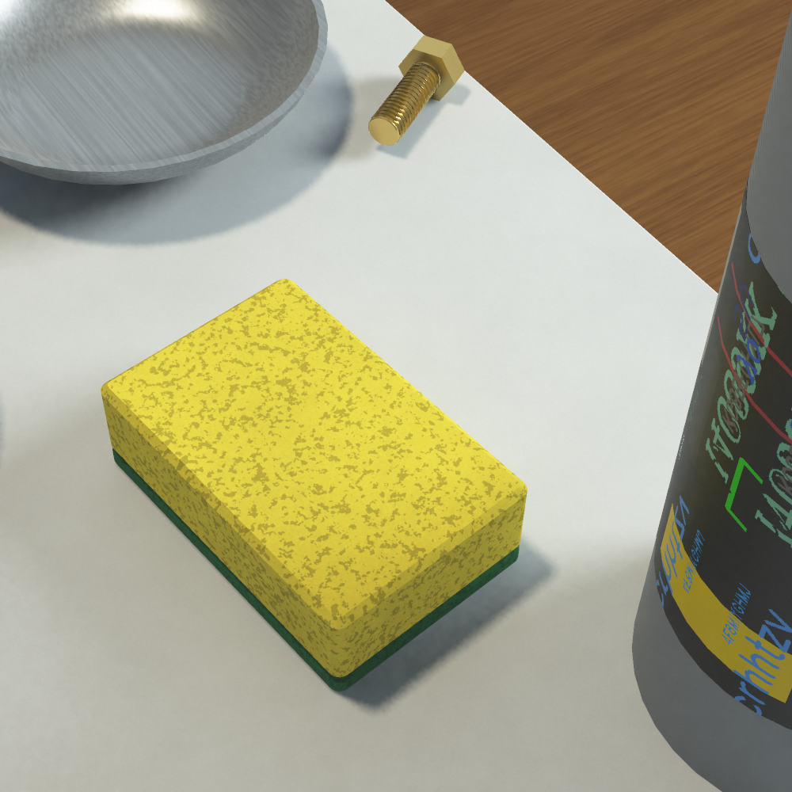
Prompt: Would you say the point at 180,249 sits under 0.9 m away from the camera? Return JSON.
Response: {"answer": true}

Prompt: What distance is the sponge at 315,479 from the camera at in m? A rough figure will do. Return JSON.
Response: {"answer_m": 0.40}

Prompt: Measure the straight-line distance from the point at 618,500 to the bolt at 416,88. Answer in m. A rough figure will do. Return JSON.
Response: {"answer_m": 0.17}

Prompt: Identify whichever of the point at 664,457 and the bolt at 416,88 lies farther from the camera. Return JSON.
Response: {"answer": "bolt at 416,88"}

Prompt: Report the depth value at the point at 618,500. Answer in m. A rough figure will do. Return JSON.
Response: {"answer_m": 0.43}

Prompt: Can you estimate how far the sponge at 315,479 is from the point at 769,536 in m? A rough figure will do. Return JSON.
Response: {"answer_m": 0.13}

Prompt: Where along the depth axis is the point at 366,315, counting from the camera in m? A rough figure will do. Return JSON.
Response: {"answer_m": 0.48}

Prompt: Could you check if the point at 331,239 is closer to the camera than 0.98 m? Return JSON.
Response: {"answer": true}

